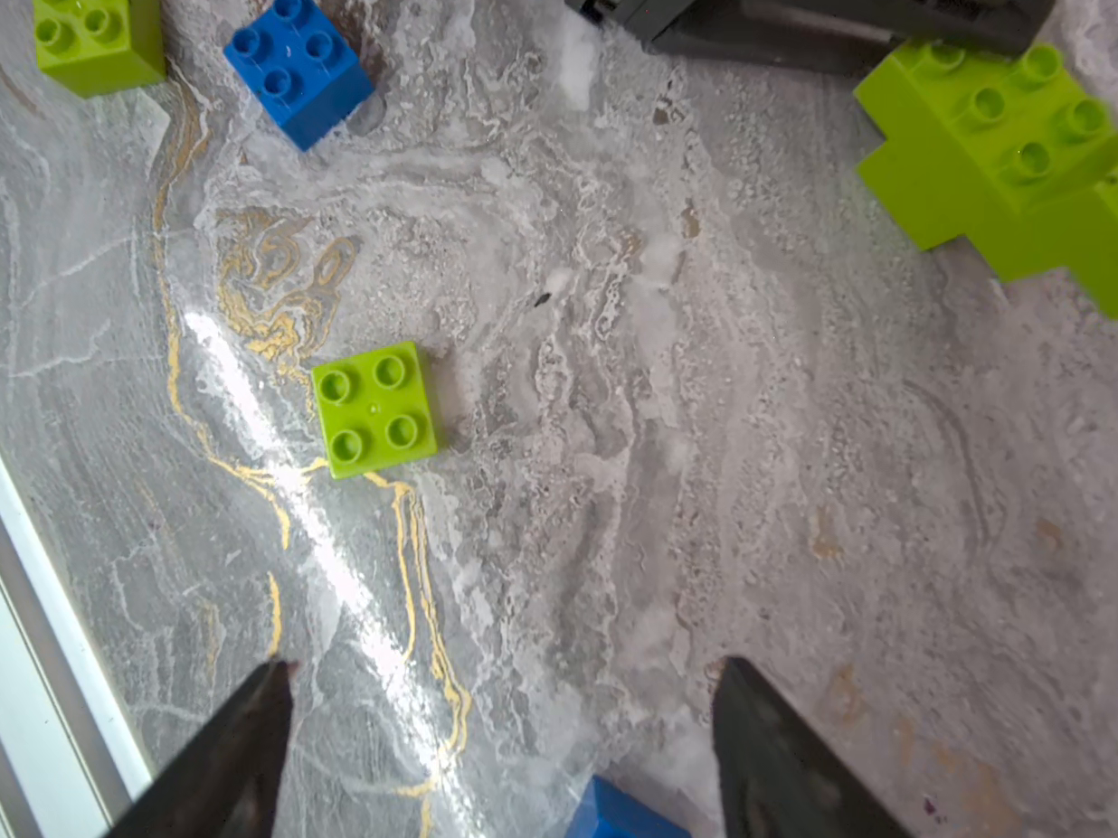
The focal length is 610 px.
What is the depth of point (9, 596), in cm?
19.9
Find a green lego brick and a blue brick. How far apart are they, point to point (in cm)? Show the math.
Green lego brick: pixel (97, 4), depth ≈ 19.5 cm
Blue brick: pixel (289, 53), depth ≈ 18.9 cm
Offset in the image plane ≈ 6.6 cm
Depth offset = 19.5 - 18.9 = 0.6 cm
Straight-line distance = √(offset in the image plane² + depth offset²) = √(6.6² + 0.6²) = 6.6 cm
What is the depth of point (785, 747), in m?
0.077
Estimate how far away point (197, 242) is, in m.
0.206
